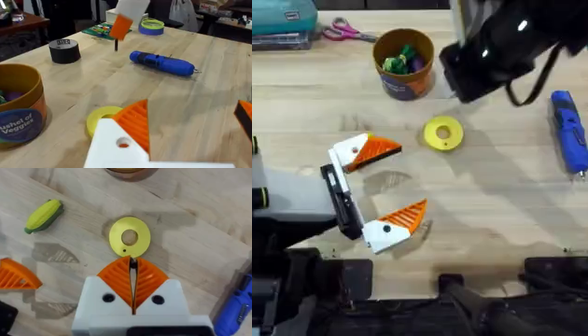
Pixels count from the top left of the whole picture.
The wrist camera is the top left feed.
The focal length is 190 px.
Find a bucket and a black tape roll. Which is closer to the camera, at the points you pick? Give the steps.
Bucket: pixel (13, 111), depth ~ 28.1 cm
Black tape roll: pixel (63, 50), depth ~ 56.0 cm
Comparison: 28.1 < 56.0
Answer: bucket
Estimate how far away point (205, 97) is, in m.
0.493
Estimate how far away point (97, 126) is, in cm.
14.4
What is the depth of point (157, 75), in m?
0.569
